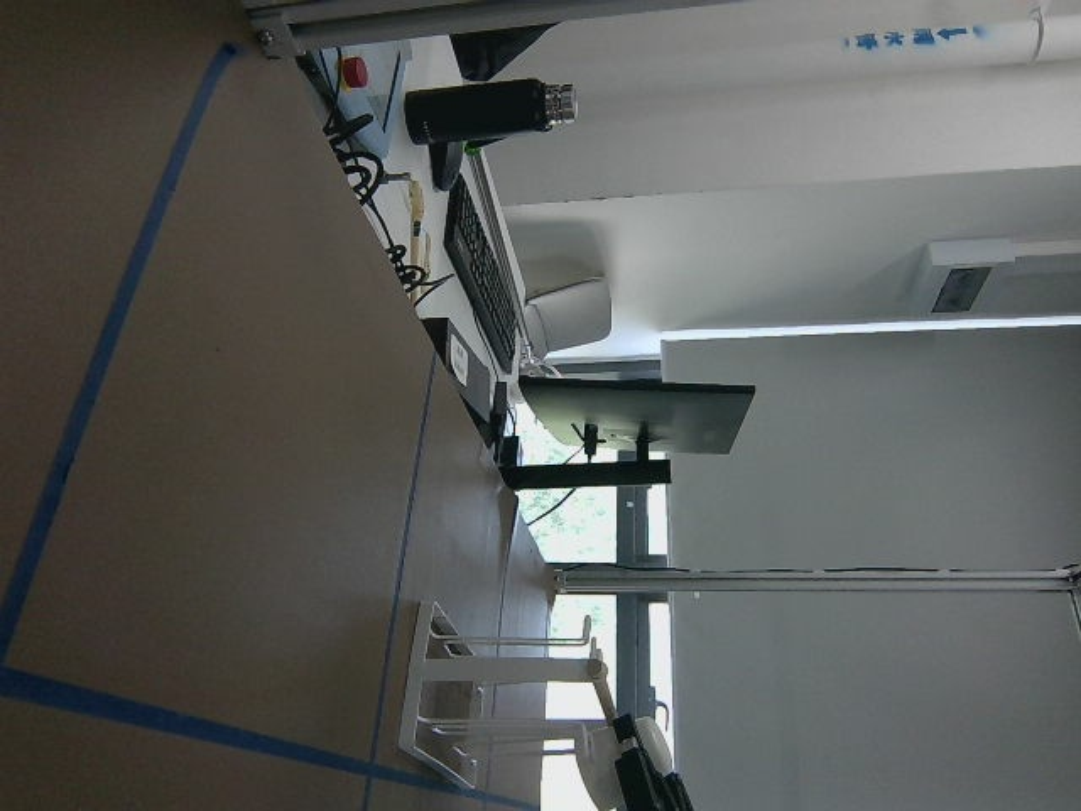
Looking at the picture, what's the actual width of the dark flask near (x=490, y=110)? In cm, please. 7.0 cm
